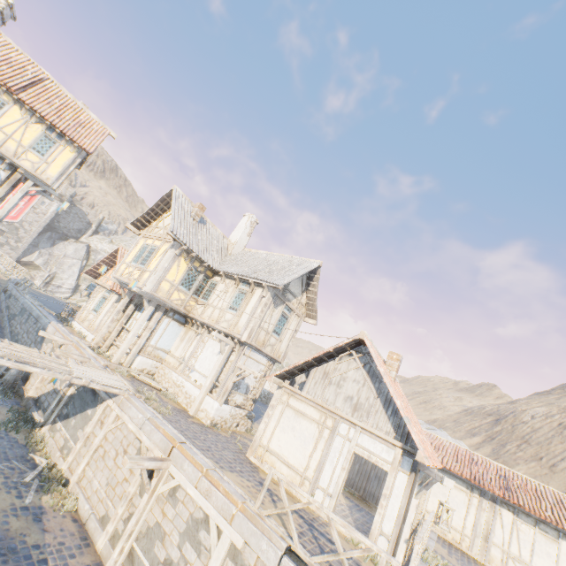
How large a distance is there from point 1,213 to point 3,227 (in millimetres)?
35132

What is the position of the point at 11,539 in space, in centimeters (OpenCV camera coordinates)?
(-693, 655, 721)

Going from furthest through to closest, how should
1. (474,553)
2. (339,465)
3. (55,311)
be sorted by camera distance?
(55,311) > (474,553) > (339,465)

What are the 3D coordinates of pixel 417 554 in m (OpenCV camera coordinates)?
(3.80, 7.63, 7.96)

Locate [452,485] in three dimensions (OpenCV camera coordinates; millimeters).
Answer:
(4297, 5127, 7180)

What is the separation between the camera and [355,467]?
46.6ft

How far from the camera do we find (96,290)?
20547 millimetres

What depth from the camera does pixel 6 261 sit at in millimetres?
34812

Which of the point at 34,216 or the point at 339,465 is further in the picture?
the point at 34,216

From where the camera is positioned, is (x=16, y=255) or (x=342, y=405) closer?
(x=342, y=405)

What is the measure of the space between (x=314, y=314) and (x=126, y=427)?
10969 millimetres

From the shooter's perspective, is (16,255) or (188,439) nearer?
(188,439)

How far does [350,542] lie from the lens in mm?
8328

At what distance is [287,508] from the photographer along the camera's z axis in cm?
666

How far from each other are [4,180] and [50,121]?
165 inches

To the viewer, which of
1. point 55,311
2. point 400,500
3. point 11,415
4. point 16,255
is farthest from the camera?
point 16,255

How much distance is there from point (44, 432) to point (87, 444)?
114 inches

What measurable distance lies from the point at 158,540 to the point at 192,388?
6818mm

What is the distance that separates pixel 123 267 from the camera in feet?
53.5

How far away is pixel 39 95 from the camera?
1650cm

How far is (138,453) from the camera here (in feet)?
30.5

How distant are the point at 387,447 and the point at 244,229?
15319 mm

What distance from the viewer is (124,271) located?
16.0m
